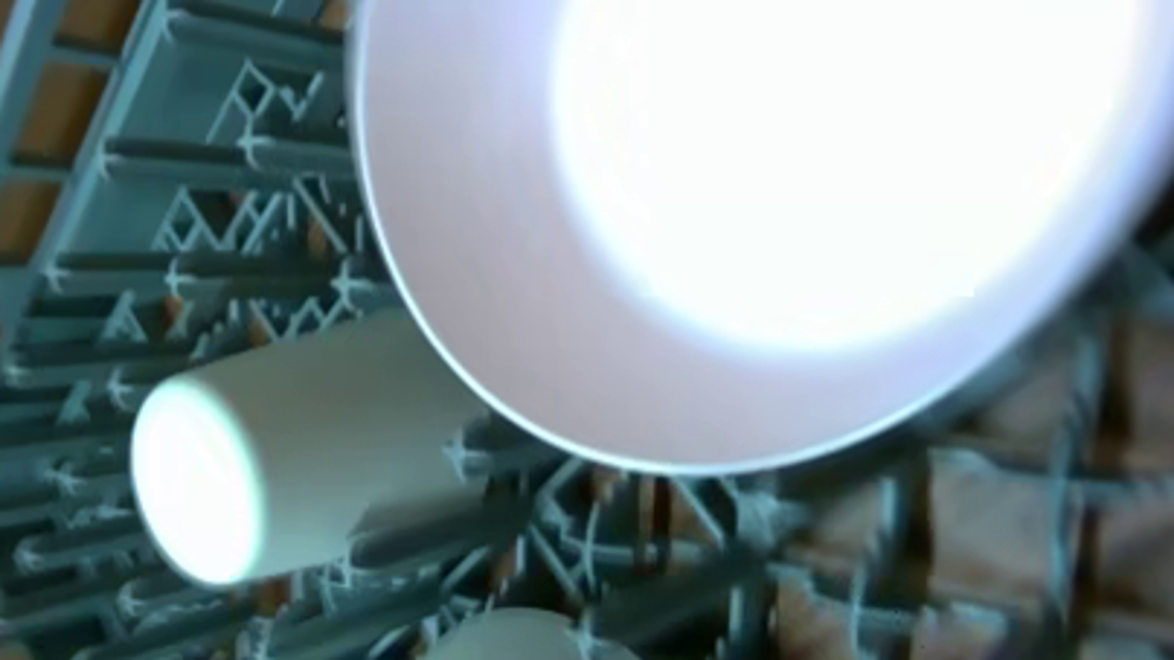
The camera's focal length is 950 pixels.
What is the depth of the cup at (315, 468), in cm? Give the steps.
Physical span ≈ 5.9 cm
Opposite edges: (279, 345), (342, 556)
Span in pixels = √((342 − 279)² + (556 − 345)²) = 220 px
Depth = focal length × physical span / span in pixels = 950 × 5.9 / 220 = 25.5 cm
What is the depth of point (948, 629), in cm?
23.7
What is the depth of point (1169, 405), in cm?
20.1
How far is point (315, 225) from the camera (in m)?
0.355
